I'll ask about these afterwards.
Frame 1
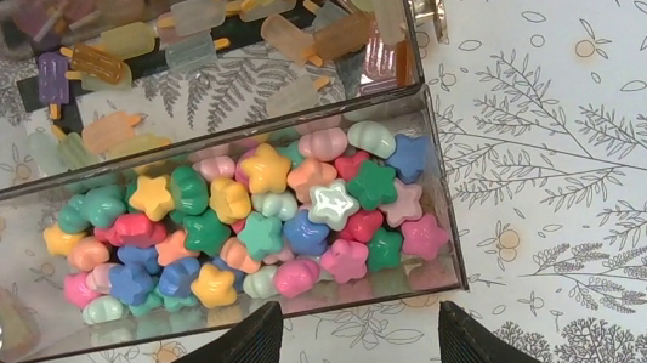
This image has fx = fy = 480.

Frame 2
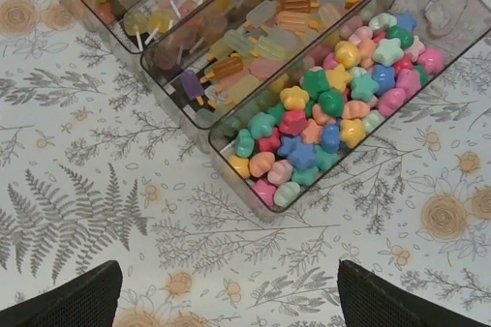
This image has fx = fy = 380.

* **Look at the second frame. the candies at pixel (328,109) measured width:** 0.020 meters
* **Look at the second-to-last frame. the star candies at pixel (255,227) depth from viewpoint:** 0.230 meters
